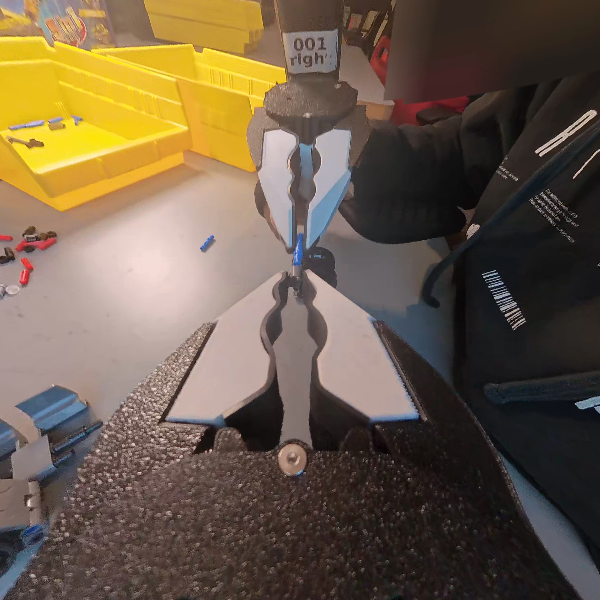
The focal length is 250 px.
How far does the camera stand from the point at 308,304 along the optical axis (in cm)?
12.2

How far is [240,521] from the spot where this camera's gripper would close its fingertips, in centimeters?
12.1

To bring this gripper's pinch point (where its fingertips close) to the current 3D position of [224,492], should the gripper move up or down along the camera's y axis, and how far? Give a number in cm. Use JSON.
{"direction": "down", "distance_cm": 5.0}

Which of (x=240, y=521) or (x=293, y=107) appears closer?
(x=240, y=521)

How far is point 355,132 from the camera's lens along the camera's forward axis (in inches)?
7.18

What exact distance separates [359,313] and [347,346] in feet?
0.066

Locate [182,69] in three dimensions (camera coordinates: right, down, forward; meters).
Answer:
(-0.234, -0.458, 0.500)

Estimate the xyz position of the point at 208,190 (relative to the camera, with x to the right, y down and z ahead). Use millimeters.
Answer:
(-131, -157, 361)

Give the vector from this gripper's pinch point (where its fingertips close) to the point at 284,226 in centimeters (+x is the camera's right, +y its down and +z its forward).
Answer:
(-1.0, -3.1, 0.5)

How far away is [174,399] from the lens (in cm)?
6.8

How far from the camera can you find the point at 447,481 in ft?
0.171

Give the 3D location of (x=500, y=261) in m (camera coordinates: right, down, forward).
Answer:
(0.155, -0.030, 0.195)

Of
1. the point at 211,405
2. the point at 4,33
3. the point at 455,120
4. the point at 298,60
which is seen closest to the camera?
the point at 211,405

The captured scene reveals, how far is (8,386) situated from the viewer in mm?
171

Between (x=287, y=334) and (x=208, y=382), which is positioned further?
(x=287, y=334)

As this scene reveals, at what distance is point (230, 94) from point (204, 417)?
40.5 centimetres

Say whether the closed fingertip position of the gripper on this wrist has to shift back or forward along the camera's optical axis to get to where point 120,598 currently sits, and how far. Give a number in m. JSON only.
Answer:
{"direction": "back", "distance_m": 0.116}

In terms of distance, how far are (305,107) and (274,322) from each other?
0.592 ft

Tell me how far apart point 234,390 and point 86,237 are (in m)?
0.306

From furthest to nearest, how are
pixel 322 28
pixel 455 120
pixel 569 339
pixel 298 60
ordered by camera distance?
pixel 455 120 → pixel 298 60 → pixel 322 28 → pixel 569 339

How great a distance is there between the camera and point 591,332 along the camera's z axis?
0.143 meters

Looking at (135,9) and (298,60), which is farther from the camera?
(135,9)

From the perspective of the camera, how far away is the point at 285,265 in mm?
279

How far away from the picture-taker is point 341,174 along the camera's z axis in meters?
0.167

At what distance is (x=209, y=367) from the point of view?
0.078 meters

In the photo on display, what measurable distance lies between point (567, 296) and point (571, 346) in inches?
1.23
